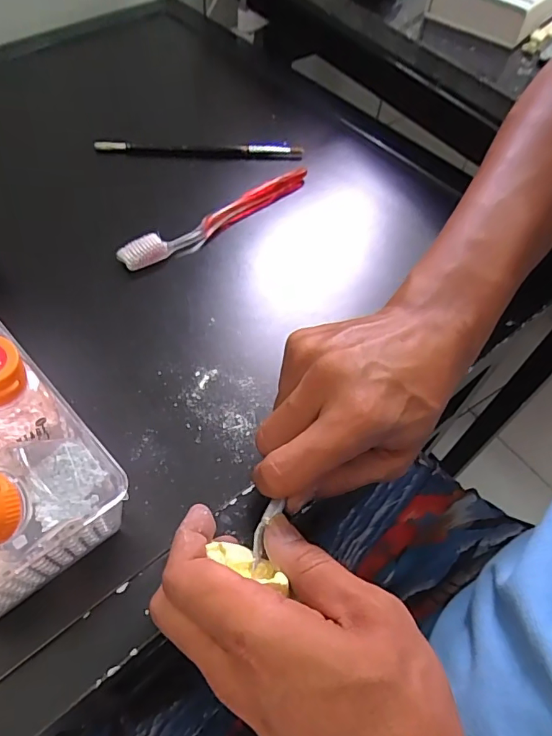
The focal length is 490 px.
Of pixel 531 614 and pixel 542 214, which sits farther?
pixel 542 214

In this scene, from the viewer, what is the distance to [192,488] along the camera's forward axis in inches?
11.22

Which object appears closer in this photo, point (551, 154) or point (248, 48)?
point (551, 154)

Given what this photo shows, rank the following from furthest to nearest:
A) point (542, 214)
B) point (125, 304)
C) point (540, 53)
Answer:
point (540, 53), point (125, 304), point (542, 214)

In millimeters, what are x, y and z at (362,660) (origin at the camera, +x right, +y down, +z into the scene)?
(32, 111, 172)

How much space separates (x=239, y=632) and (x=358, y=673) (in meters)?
0.05

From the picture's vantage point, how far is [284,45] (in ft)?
2.04

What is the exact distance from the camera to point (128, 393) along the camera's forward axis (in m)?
0.32

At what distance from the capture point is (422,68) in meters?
0.48

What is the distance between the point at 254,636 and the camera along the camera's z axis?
173 mm

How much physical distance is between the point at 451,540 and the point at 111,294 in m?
0.33

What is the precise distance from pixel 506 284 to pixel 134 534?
25.5 cm

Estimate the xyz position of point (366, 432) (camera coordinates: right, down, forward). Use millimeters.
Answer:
(42, 34, 237)

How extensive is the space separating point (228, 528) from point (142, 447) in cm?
7.5

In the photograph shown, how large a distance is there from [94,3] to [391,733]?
2.730 ft

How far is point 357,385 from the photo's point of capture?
0.798 ft

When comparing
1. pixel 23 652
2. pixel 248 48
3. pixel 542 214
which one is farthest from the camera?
pixel 248 48

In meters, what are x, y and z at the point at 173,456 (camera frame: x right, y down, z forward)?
(-0.065, 0.058, 0.296)

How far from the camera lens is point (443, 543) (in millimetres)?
393

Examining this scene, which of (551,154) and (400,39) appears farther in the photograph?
(400,39)

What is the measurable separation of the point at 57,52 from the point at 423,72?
39.2 centimetres

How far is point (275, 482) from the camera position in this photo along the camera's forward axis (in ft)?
0.76

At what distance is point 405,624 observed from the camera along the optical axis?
0.19 metres
